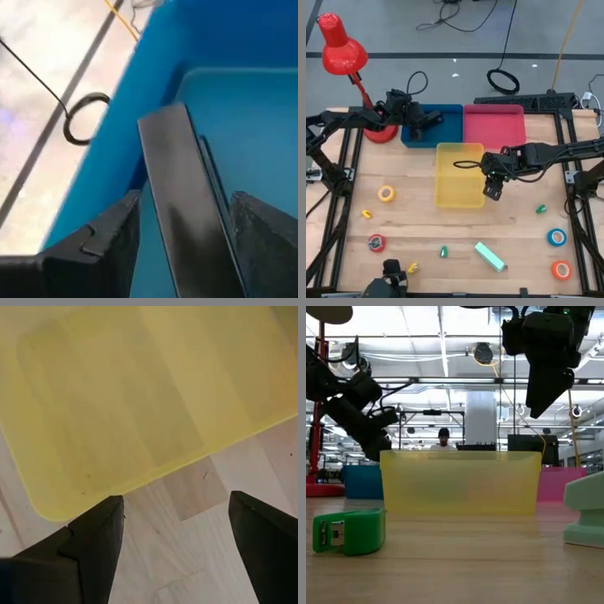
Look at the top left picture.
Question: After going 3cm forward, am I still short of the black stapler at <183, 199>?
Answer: no

